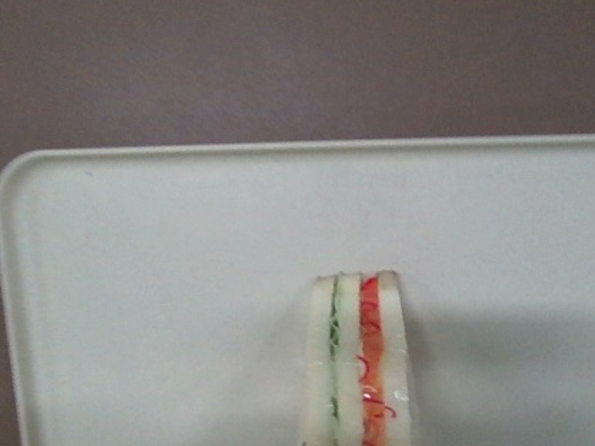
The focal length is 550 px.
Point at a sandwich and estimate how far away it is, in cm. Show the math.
Position in the image: (355, 419)
Edges: (301, 413), (415, 413)
Apparent span = 415 − 301 = 114 px
Physical span ≈ 5.3 cm
Distance from the camera = focal length × physical span / apparent span = 550 × 5.3 / 114 = 25.6 cm
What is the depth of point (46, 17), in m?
0.302
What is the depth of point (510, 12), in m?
0.288
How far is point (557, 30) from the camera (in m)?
0.289
